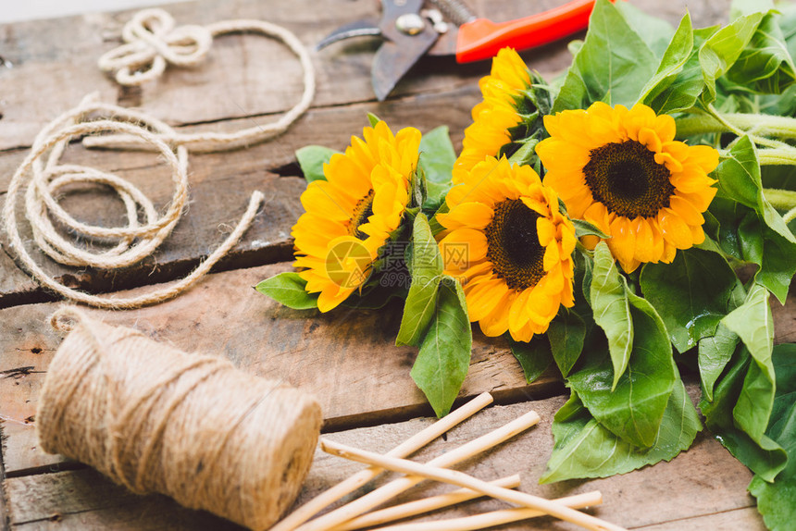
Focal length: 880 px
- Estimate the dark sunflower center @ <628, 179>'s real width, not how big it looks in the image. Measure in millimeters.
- 53 millimetres
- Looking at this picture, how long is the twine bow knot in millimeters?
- 91 millimetres
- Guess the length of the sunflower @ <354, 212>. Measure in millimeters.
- 122 millimetres
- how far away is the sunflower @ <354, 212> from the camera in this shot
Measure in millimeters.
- 554 millimetres
